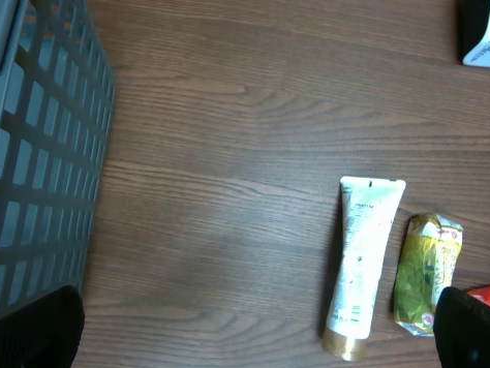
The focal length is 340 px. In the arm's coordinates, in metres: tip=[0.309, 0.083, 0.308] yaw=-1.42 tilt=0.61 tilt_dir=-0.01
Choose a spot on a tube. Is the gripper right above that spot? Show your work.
Tube: at (370, 194)
Going straight down, the gripper lands at: (223, 251)
Error right in the picture ~ 0.171 m
Error up in the picture ~ 0.069 m
Picture right, in the arm's axes = (cos(yaw), sin(yaw)) = (cos(-1.42), sin(-1.42)) = (0.150, -0.989)
Picture up, in the arm's axes = (-sin(yaw), cos(yaw)) = (0.989, 0.150)
Move = error right * picture right + error up * picture up = 0.171 * (0.150, -0.989) + 0.069 * (0.989, 0.150) = (0.094, -0.159) m
Target = tip + move = (0.309, 0.083) + (0.094, -0.159) = (0.403, -0.076) m
Length of the move = sqrt(0.094**2 + (-0.159)**2) = 0.185 m
Lined up (within 0.02 m)? 0.185 >= 0.02, so no
